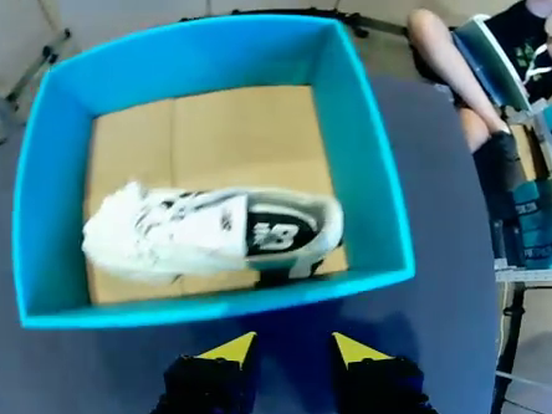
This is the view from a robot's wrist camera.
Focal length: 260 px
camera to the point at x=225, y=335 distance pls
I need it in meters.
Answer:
0.292 meters
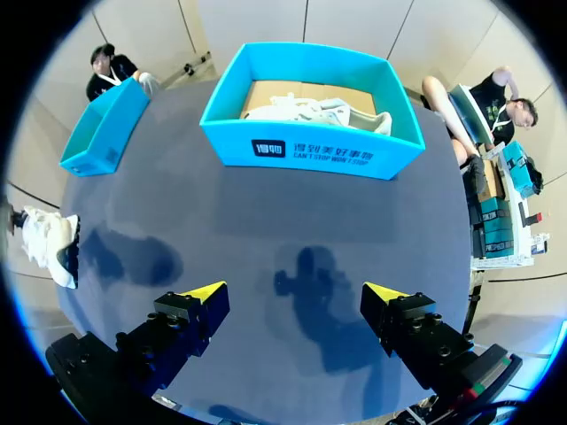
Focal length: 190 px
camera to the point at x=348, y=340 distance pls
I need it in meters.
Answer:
0.304 meters
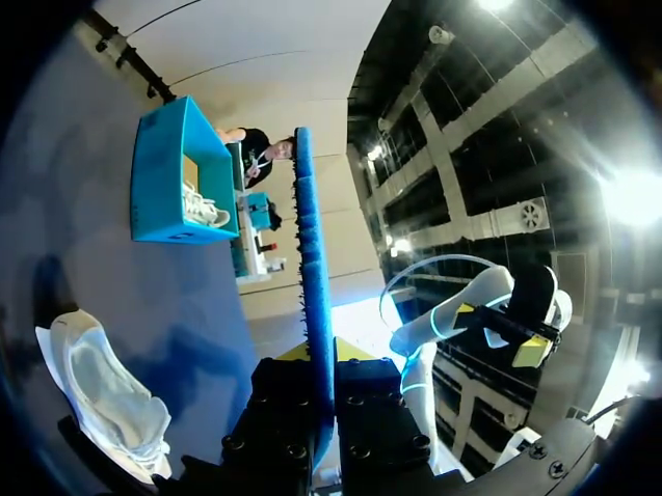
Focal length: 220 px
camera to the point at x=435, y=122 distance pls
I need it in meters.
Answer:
3.640 meters
